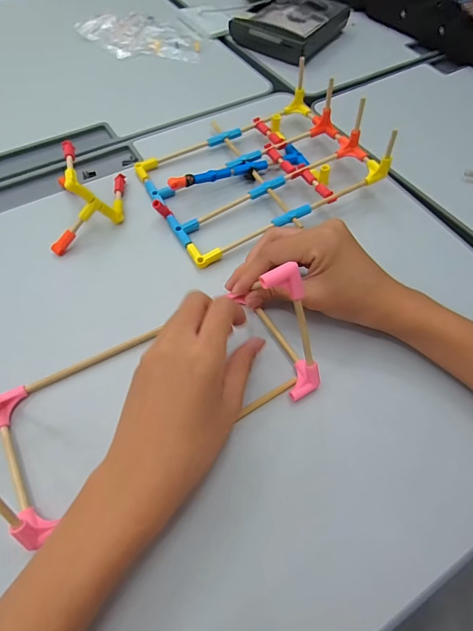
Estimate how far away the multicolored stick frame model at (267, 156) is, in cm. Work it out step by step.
Endpoints: (166, 224), (365, 99)
Actual span ≈ 24.0 cm
Span in the image = √((365 − 166)² + (224 − 99)²) = 235 px
Focal length ≈ 380 px
Depth = focal length × actual span ÷ span in the image = 380 × 24.0 ÷ 235 = 38.8 cm
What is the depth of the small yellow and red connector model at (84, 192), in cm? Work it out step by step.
Endpoints: (69, 140), (58, 256)
Actual span ≈ 11.0 cm
Span in the image = √((69 − 58)² + (256 − 140)²) = 117 px
Depth = focal length × actual span ÷ span in the image = 380 × 11.0 ÷ 117 = 35.7 cm
